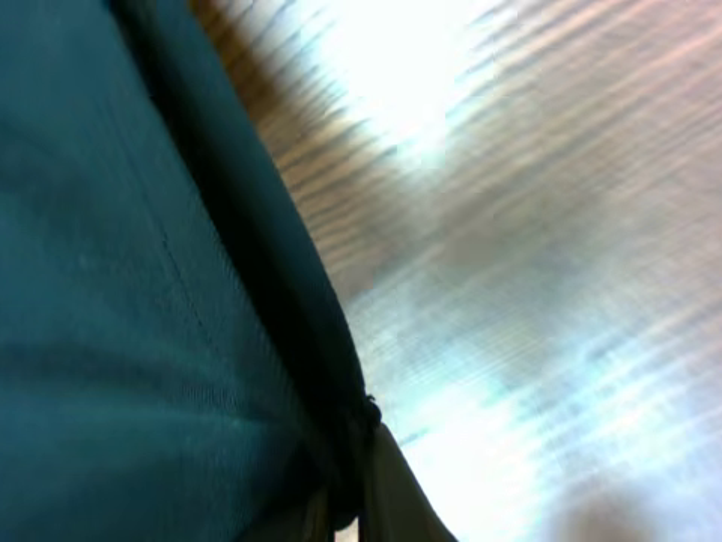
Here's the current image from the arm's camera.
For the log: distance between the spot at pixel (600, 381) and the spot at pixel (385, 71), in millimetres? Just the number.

181

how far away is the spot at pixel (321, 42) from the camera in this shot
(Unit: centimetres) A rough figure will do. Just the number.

22

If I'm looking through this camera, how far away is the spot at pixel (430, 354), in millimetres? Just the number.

254

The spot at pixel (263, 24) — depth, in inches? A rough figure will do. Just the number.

9

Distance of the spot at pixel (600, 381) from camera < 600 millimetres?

yes

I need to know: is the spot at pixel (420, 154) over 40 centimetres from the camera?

no

